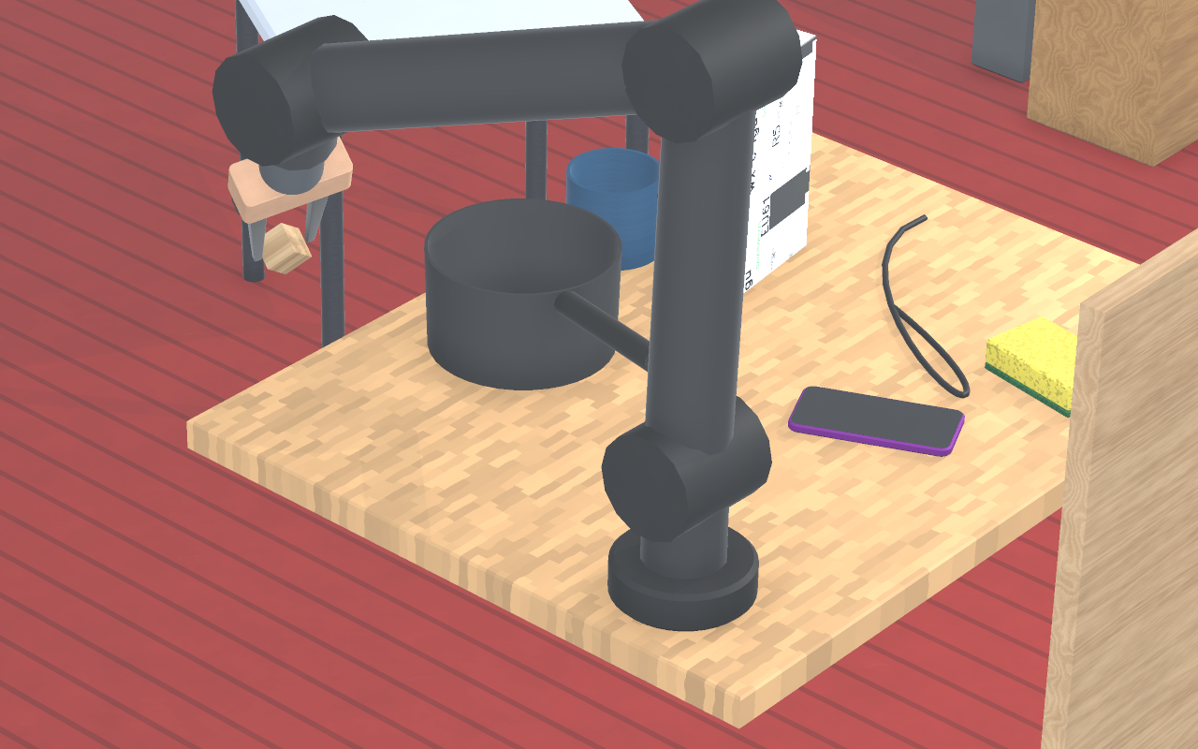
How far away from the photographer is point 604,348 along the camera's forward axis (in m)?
3.640

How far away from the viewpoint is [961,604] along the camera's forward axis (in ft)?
15.848

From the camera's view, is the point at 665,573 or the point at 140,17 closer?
the point at 665,573

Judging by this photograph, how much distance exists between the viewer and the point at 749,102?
3087 millimetres

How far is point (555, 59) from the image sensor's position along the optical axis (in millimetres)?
3134

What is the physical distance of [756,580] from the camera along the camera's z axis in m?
3.333

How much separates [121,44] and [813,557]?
110.43 inches

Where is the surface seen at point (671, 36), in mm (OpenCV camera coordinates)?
(52, -244, 3054)

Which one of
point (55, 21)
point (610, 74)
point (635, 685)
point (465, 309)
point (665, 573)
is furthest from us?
point (55, 21)

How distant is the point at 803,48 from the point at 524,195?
194.8cm

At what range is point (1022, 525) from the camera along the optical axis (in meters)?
3.484

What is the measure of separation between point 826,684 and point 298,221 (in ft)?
4.009

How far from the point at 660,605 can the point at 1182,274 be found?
23.25 inches

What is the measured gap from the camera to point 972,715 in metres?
4.644

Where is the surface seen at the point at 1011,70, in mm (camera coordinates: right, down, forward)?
(578, -426, 5950)

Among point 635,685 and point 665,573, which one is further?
point 635,685

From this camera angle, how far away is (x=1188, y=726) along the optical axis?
3151 millimetres
